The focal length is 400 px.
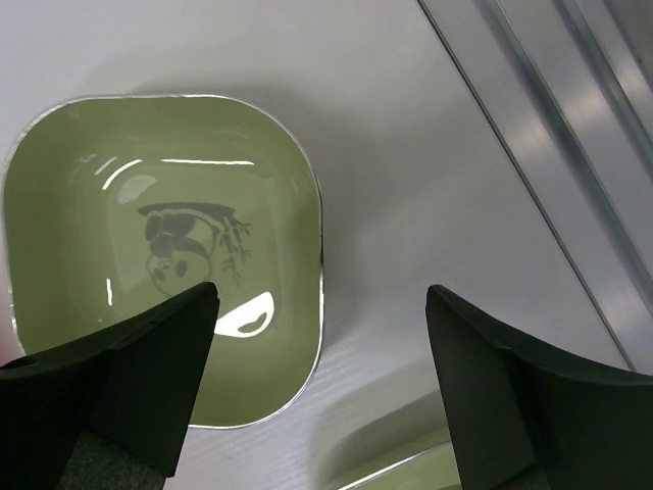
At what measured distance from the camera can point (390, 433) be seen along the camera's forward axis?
0.676ft

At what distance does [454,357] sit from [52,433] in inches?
3.65

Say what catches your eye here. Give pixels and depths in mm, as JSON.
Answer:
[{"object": "olive dish", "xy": [154, 203], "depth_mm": 202}]

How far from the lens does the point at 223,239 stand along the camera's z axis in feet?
0.656

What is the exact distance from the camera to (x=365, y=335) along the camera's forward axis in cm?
20.1

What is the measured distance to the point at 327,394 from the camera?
20.7cm

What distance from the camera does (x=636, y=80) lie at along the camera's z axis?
0.613 feet

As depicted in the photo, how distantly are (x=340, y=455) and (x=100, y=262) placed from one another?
0.526 ft

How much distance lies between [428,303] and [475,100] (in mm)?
100

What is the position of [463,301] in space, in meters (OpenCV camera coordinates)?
(0.039, 0.018, 0.121)

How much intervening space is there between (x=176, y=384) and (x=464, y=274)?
13.6 cm

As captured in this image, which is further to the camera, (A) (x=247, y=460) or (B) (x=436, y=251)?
(A) (x=247, y=460)

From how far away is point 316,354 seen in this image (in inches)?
7.27

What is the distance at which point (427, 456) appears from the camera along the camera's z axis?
203mm

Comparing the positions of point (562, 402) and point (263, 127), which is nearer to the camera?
point (562, 402)

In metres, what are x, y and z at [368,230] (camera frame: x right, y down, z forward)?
(0.016, -0.006, 0.194)

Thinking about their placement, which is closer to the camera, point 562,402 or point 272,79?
point 562,402

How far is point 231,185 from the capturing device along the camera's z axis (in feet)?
0.644
